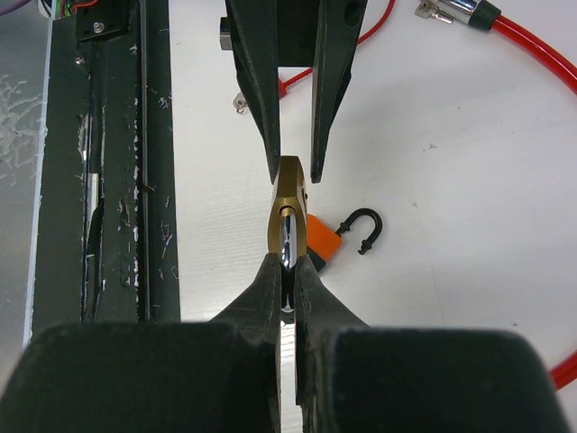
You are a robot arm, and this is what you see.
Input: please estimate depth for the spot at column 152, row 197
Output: The depth is 15.6 inches.
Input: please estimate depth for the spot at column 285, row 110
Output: The depth is 14.8 inches.
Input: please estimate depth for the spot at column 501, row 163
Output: The depth is 12.8 inches.
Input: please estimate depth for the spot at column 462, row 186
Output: The depth is 12.8 inches.
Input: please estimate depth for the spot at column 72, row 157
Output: The depth is 15.9 inches.
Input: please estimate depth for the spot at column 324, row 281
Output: The depth is 12.8 inches.
